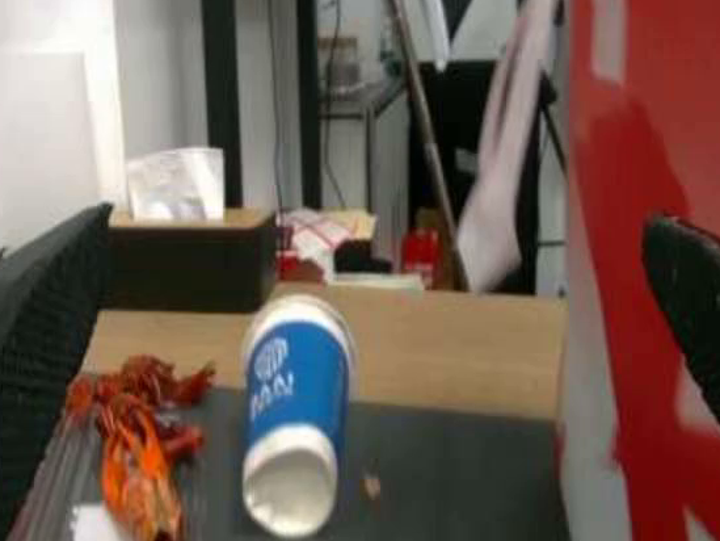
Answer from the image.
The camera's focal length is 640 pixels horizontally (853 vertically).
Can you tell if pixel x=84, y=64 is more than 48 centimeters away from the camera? yes
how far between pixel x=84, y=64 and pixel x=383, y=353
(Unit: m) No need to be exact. I get 0.46 meters.
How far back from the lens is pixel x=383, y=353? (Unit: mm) It's about 644 millimeters away.
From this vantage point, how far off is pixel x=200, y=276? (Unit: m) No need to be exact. Depth: 0.72 meters.
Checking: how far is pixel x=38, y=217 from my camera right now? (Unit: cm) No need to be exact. I'd estimate 83 centimeters.
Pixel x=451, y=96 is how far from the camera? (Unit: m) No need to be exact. Its depth is about 2.64 meters.
